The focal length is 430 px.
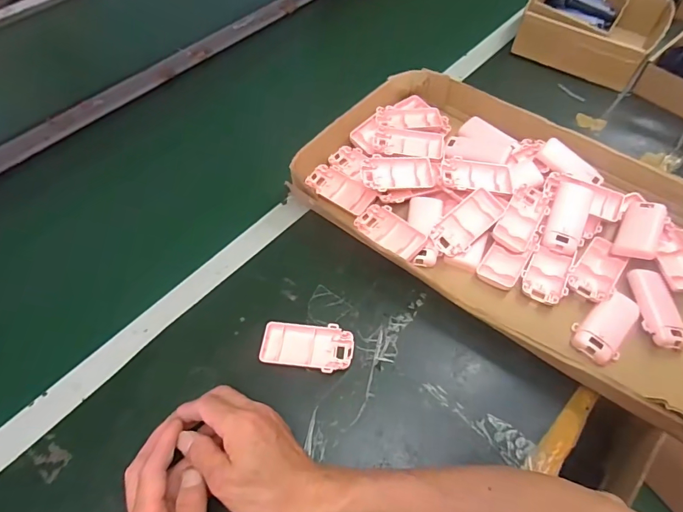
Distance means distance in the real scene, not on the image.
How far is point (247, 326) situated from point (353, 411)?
0.488ft

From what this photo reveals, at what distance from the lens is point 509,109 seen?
0.628m

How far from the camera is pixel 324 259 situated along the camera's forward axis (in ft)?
1.738

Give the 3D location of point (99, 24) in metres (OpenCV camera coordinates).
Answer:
(-0.539, -0.514, 0.977)

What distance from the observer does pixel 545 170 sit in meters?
0.572

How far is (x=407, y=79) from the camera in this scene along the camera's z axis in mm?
658

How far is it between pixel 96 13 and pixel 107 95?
389 millimetres

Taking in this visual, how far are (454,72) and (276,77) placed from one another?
358mm

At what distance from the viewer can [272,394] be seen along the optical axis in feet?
1.441

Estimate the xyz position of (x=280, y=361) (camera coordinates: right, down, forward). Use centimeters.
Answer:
(-6.5, 11.2, 45.3)

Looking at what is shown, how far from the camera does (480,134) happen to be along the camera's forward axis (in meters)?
0.628

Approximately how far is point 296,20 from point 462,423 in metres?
0.828

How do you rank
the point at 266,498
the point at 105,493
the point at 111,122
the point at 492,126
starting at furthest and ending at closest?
the point at 111,122 → the point at 492,126 → the point at 105,493 → the point at 266,498

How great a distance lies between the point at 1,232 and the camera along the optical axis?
2.033 ft

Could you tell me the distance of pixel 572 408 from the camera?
429 millimetres

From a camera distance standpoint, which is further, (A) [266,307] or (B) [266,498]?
(A) [266,307]

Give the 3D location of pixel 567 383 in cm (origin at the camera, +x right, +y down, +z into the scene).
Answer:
(24.0, 13.5, 44.7)

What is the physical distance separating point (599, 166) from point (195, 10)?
106.3cm

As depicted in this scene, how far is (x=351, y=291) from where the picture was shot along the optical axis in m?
0.501

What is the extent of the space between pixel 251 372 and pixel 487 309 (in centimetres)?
27.6

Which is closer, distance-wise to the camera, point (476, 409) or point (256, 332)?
point (476, 409)

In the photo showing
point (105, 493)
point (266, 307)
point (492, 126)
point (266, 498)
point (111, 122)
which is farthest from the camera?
point (111, 122)
